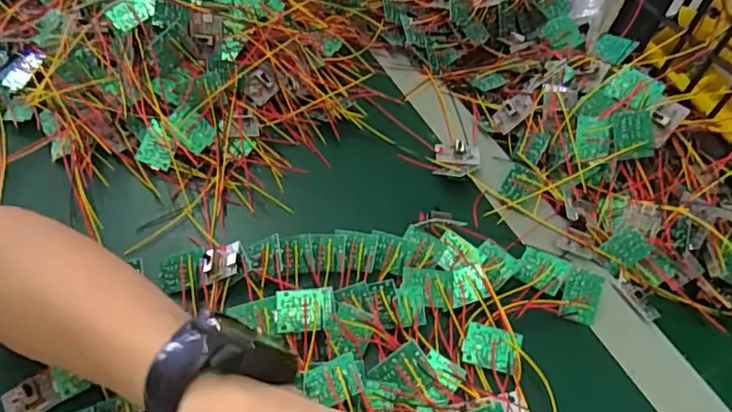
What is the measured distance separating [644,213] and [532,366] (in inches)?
5.81

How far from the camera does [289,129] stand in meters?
0.46

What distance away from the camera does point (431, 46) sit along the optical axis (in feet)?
1.72

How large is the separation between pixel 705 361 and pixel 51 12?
2.104 feet

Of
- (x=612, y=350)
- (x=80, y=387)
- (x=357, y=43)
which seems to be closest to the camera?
(x=80, y=387)

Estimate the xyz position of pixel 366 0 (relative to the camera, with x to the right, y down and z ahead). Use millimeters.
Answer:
(0, -199, 539)

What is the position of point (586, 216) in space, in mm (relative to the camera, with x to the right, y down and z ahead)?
(166, 8, 418)

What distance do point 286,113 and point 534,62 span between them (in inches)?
9.45

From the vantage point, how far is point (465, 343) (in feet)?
1.17

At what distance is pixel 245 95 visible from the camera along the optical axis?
46.0 cm

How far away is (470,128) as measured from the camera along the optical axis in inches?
19.24

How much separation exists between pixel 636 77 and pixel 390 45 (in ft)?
0.73

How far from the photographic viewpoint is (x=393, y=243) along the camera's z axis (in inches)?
15.47

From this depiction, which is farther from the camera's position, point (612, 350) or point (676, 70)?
point (676, 70)

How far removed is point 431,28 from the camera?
0.54m

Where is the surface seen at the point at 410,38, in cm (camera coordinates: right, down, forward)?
(4.2, -15.7, 52.1)

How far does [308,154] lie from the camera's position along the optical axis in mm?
462

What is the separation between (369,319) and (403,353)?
1.32 inches

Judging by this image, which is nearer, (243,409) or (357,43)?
(243,409)

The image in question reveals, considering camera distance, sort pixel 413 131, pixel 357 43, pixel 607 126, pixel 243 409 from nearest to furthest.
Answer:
pixel 243 409 → pixel 607 126 → pixel 413 131 → pixel 357 43

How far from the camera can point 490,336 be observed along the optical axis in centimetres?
35.7

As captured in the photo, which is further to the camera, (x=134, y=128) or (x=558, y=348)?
(x=134, y=128)

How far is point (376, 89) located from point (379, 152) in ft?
0.23
